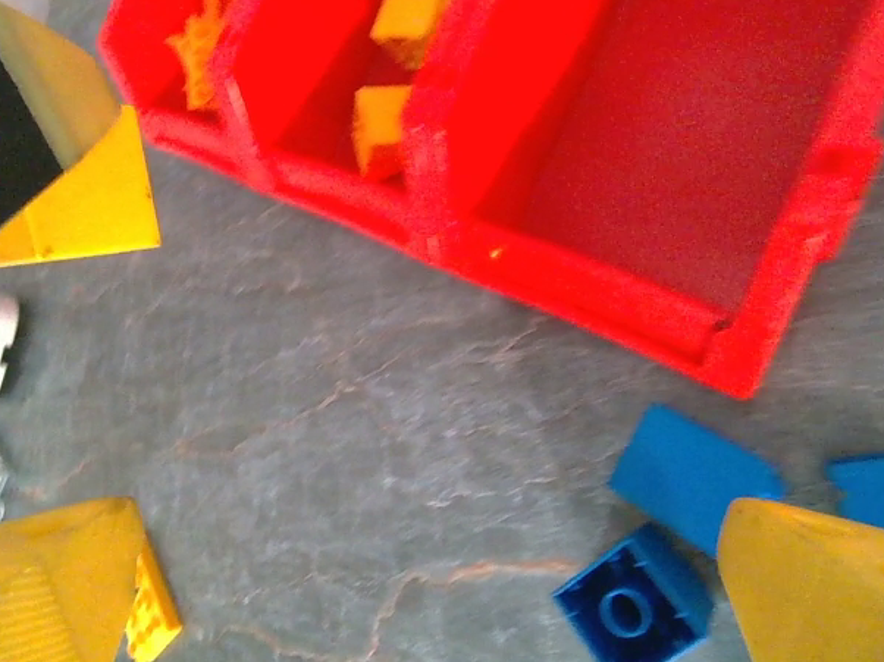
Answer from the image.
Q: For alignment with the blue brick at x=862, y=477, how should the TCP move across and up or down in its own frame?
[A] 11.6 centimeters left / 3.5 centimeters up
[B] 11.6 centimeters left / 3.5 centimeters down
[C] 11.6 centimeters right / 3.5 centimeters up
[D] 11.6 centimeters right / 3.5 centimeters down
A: [D]
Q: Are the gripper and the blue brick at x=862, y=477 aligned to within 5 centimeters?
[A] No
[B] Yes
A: [A]
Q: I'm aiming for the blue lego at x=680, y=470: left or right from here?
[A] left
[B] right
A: [B]
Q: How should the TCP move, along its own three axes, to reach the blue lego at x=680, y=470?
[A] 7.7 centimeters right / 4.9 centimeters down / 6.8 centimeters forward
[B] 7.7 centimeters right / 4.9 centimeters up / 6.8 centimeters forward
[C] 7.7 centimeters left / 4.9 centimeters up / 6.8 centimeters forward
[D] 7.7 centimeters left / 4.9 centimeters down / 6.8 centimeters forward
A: [A]
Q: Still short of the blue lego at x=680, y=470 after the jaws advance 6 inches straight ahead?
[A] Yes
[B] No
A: [B]
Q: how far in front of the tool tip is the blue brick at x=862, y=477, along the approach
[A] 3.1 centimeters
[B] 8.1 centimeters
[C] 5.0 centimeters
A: [C]
